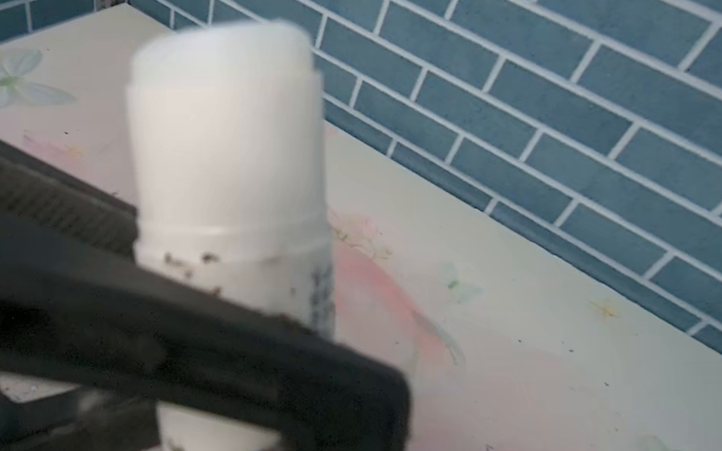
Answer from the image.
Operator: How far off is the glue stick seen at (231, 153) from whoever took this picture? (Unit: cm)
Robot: 5.6 cm
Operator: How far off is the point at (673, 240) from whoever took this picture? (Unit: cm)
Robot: 55.0 cm
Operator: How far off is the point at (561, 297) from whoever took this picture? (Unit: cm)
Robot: 53.4 cm
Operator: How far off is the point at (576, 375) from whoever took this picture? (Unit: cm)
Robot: 46.7 cm
